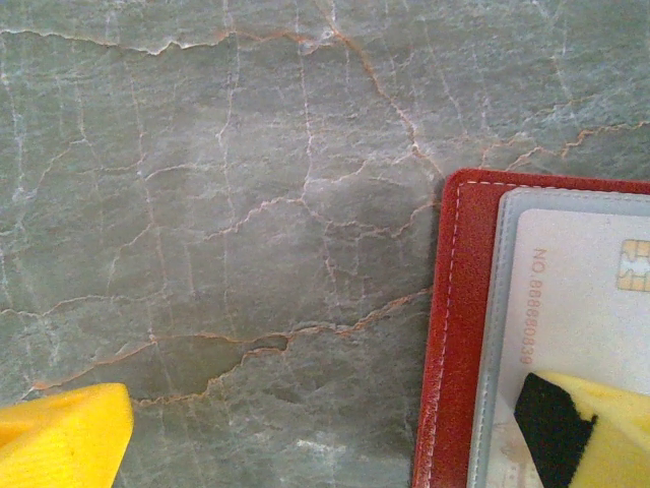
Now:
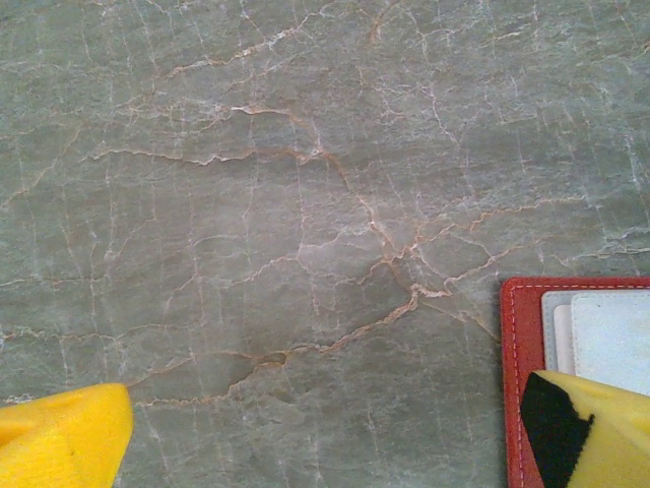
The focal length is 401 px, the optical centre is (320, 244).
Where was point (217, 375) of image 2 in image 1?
[190, 366]
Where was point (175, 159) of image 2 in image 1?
[108, 45]
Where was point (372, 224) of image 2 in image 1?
[414, 147]
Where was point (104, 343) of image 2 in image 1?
[24, 322]
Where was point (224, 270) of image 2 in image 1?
[194, 218]
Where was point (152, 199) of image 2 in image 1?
[79, 110]
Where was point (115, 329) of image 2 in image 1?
[38, 303]
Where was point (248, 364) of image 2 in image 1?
[233, 351]
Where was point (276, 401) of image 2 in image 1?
[275, 400]
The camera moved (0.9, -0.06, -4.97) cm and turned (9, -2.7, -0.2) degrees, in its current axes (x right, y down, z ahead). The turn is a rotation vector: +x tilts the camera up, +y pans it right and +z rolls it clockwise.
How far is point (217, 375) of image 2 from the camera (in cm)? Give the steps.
Match in image 1: (190, 366)
Lens distortion: small
With the camera's turn undone = (190, 366) rotated by (-9, 2.7, 0.2) degrees = (203, 436)
Parallax in y = 436 − 375 = 61 px
Pixels from centre = 436 − 244 = 192 px
Depth = (focal length × move down − pixels from centre × move ahead) / parallax = (401 × (-0.06) − 192 × (-4.97)) / 61 = (-24.06 − (-954.24)) / 61 = 930.18 / 61 = 15.2 cm
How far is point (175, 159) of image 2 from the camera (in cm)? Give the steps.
Match in image 1: (108, 45)
Lens distortion: small
With the camera's turn undone = (108, 45) rotated by (-9, 2.7, 0.2) degrees = (144, 121)
Parallax in y = 121 − 159 = -38 px
Pixels from centre = 121 − 244 = -123 px
Depth = (focal length × move down − pixels from centre × move ahead) / parallax = (401 × (-0.06) − (-123) × (-4.97)) / (-38) = (-24.06 − 611.31) / (-38) = -635.37 / (-38) = 16.7 cm
